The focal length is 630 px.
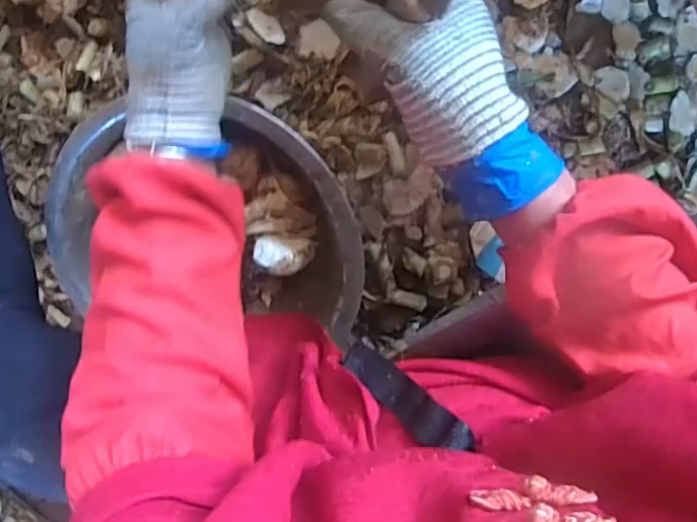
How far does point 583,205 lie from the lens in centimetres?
29.1

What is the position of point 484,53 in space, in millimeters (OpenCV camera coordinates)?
(69, -103, 298)

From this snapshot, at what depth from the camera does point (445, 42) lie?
292 millimetres

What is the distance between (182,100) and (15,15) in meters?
0.402

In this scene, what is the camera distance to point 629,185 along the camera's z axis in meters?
0.297

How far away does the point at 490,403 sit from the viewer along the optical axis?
34.5 cm

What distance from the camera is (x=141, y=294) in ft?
1.105

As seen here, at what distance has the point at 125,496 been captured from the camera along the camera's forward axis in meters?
0.253

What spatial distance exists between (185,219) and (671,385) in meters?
0.263

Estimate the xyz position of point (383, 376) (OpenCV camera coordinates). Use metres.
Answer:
(0.021, 0.071, 0.382)

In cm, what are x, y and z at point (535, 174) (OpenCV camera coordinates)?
(9.7, -4.3, 31.1)

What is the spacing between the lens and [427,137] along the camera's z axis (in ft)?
1.045

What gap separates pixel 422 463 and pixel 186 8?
0.264 metres

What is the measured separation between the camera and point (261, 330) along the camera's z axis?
507 mm

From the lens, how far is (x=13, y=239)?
545 millimetres
